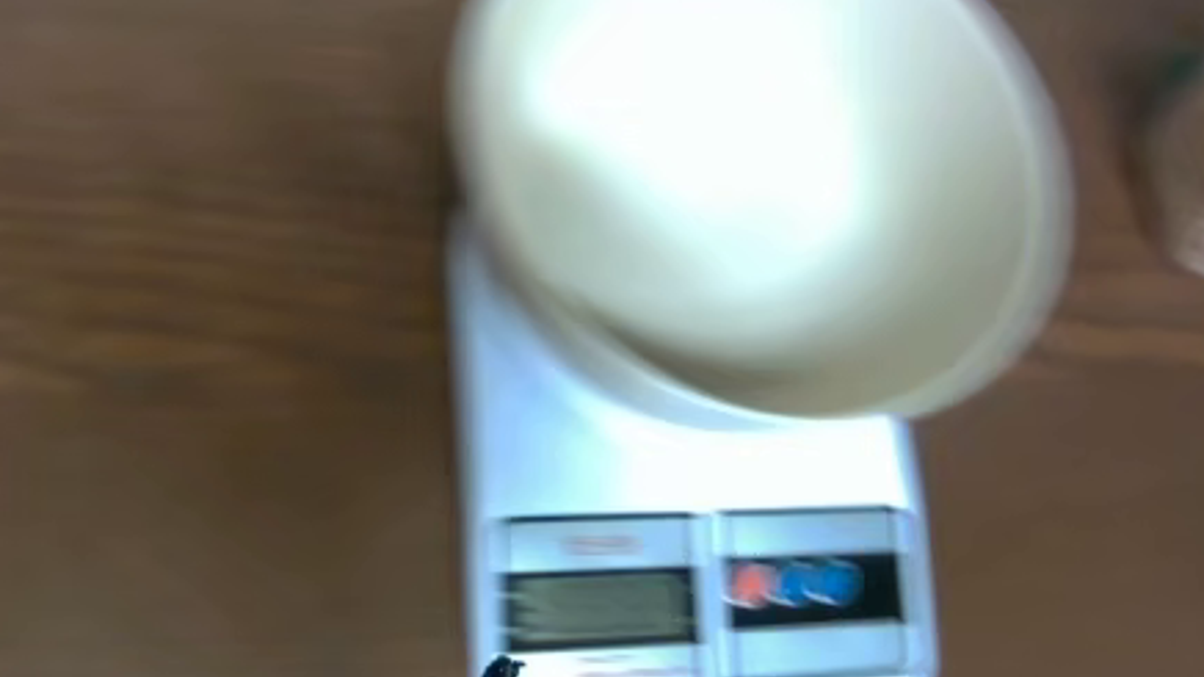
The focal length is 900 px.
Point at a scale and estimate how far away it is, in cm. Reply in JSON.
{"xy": [702, 573], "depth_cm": 28.7}
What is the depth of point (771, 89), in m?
0.300
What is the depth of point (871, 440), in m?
0.305
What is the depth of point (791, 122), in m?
0.305
